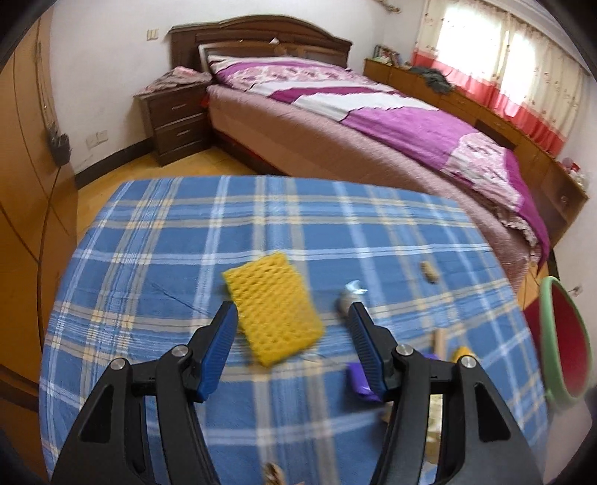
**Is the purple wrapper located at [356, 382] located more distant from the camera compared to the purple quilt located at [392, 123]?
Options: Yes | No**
No

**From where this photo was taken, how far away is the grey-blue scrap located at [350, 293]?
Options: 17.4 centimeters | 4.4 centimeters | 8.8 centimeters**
17.4 centimeters

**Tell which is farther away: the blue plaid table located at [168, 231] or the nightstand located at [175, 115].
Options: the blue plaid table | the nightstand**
the nightstand

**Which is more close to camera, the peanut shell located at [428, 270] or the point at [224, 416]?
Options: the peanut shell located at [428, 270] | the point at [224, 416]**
the point at [224, 416]

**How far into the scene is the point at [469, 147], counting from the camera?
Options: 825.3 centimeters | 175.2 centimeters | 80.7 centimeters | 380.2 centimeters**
80.7 centimeters

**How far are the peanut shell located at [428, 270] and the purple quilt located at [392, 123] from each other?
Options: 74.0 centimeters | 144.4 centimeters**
74.0 centimeters

